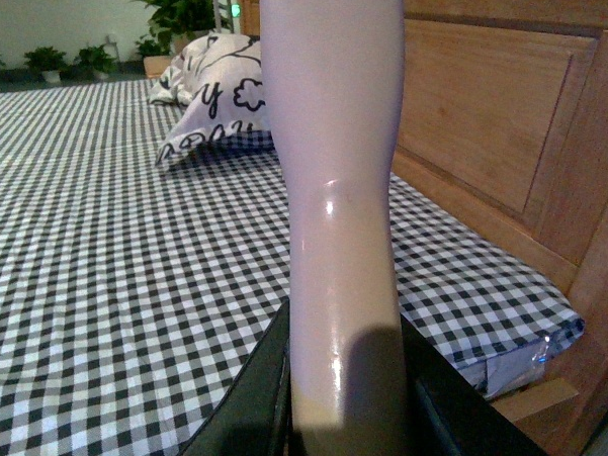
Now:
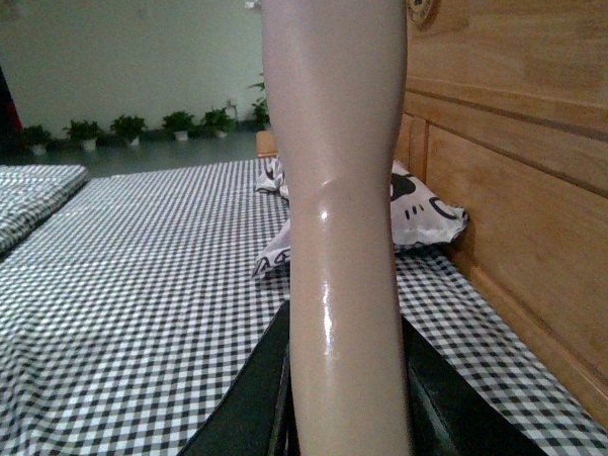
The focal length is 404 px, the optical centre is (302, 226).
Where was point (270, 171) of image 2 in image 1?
[165, 80]
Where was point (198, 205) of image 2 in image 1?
[82, 118]
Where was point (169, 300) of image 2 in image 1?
[57, 196]
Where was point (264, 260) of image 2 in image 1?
[167, 146]
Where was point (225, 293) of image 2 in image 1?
[125, 185]
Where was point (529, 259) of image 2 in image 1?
[433, 115]
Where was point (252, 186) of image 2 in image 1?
[145, 100]
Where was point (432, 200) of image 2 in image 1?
hidden
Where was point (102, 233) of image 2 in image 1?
out of view
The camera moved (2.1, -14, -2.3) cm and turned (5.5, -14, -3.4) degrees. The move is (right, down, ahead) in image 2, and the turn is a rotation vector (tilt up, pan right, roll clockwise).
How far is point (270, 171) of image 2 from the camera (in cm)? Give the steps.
Match in image 1: (165, 80)
Lens distortion: small
Without the rotation = (165, 80) rotated by (-5.5, 14, 3.4) degrees = (278, 124)
Disparity in y = 124 - 171 = -47 px
Pixels from centre = 124 - 226 = -102 px
Depth = (focal length * move down - pixels from centre * move ahead) / disparity = (404 * (-14) - (-102) * (-2.3)) / (-47) = (-5656 - 234.6) / (-47) = -5890.6 / (-47) = 125.3 cm
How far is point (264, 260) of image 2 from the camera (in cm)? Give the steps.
Match in image 1: (167, 146)
Lens distortion: small
Without the rotation = (167, 146) rotated by (-5.5, 14, 3.4) degrees = (275, 184)
Disparity in y = 184 - 260 = -76 px
Pixels from centre = 184 - 226 = -42 px
Depth = (focal length * move down - pixels from centre * move ahead) / disparity = (404 * (-14) - (-42) * (-2.3)) / (-76) = (-5656 - 96.6) / (-76) = -5752.6 / (-76) = 75.7 cm
